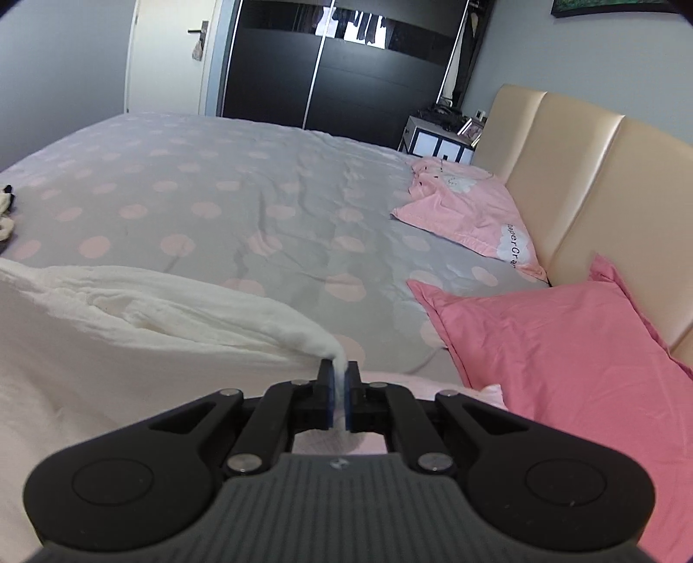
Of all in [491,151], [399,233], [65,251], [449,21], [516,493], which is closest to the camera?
[516,493]

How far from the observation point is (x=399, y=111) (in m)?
2.07

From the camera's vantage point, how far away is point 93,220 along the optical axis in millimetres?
550

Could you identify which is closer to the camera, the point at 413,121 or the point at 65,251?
the point at 65,251

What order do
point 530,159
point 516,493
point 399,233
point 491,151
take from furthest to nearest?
point 491,151
point 530,159
point 399,233
point 516,493

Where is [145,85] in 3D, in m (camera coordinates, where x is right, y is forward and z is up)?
(-1.644, 1.962, 1.734)

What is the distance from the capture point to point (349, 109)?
6.920 ft

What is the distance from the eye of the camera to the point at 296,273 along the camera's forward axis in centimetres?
57.4

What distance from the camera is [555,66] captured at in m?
0.89

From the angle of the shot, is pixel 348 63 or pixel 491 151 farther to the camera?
pixel 348 63

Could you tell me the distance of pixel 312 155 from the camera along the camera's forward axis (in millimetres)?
1118

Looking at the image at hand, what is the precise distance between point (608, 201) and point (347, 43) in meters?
2.06

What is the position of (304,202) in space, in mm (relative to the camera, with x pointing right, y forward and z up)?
(-93, 799, 225)

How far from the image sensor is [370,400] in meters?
0.10

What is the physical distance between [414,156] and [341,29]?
1.28 metres

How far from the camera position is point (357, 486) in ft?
0.17

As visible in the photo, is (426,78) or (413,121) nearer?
(413,121)

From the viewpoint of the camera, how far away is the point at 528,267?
804mm

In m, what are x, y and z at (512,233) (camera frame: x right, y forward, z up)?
(0.484, 0.824, 0.165)

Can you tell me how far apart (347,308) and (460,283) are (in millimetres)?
290

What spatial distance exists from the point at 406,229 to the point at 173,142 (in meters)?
0.90

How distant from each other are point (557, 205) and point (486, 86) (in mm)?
1377

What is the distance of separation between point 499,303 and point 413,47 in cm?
214.6
